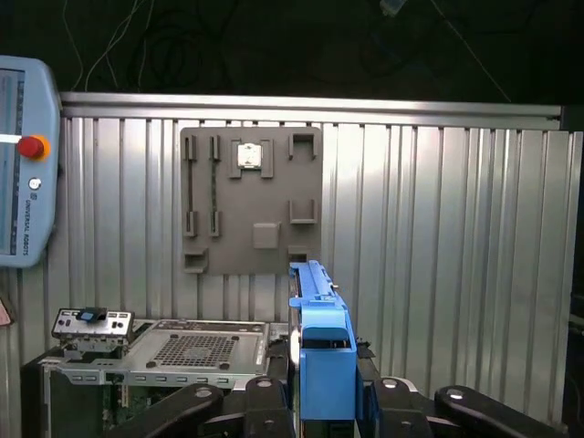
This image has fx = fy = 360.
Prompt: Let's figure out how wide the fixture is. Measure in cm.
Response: 20.4 centimeters

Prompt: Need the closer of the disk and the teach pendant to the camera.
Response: The disk

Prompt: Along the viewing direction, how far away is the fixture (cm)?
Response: 53.3 centimeters

